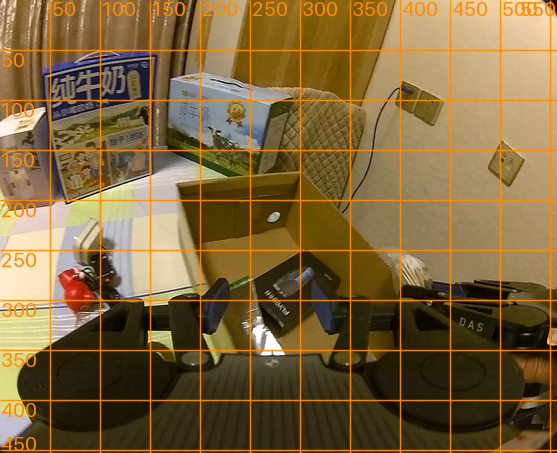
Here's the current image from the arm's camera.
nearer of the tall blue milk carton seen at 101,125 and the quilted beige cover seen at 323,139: tall blue milk carton
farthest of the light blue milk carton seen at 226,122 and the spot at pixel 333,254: light blue milk carton seen at 226,122
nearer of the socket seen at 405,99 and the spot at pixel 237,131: spot at pixel 237,131
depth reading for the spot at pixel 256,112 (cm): 50
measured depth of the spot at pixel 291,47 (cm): 62
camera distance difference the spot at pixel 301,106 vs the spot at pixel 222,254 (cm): 29
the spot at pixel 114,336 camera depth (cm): 6
